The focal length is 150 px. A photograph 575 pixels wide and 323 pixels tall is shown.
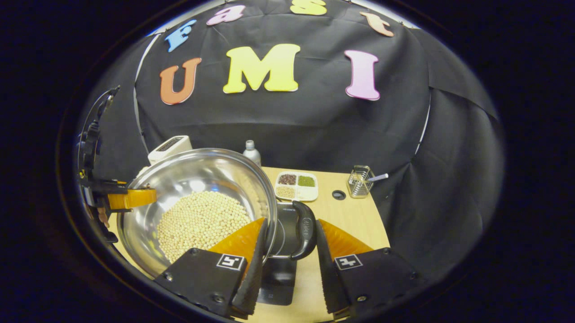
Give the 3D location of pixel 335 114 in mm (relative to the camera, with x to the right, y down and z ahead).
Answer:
(214, -261, 590)

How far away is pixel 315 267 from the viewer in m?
0.252

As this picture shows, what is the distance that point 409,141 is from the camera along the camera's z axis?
567 millimetres

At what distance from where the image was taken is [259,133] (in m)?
0.684

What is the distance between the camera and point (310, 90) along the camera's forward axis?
21.69 inches

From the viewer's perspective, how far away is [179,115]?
0.604 metres

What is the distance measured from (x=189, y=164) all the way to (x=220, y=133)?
1.762ft

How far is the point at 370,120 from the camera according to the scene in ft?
1.871

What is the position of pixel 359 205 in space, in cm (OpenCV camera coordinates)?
(25.1, 16.3, 44.4)

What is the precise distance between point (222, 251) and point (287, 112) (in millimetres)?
644

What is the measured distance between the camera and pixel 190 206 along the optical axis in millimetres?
194

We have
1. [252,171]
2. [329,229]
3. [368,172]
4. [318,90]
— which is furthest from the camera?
[318,90]

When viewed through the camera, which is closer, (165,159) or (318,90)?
(165,159)

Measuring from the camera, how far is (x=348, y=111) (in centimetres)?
57.0

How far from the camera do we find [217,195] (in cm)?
22.0

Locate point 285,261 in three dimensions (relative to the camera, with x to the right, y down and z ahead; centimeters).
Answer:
(-0.8, 24.2, 24.8)

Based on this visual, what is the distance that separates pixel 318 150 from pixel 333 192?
278mm

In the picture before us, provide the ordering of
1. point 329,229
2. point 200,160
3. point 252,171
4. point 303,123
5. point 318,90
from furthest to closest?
point 303,123 → point 318,90 → point 200,160 → point 252,171 → point 329,229

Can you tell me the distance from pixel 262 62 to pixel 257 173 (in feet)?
2.086

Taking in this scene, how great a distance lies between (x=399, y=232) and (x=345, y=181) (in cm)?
58.7

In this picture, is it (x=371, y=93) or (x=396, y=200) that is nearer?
(x=371, y=93)

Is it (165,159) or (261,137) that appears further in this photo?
(261,137)

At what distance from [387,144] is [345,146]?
0.237m
